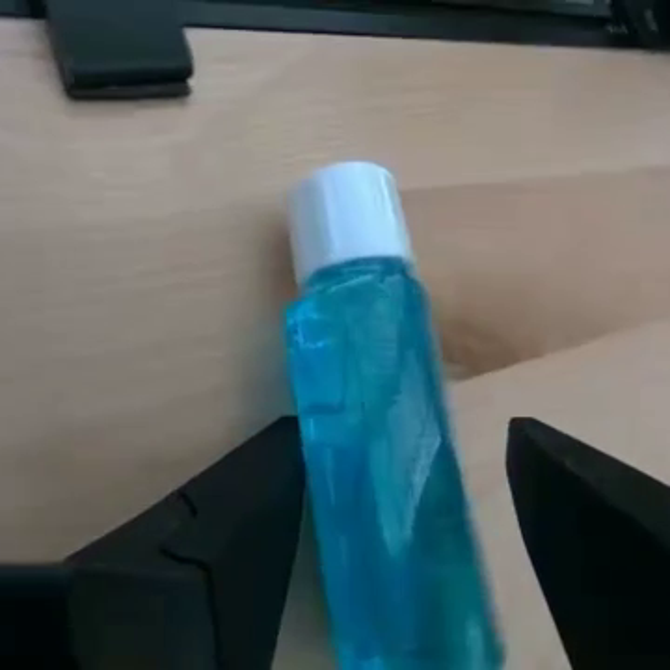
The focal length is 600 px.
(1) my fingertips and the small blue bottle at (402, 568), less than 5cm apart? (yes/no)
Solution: yes
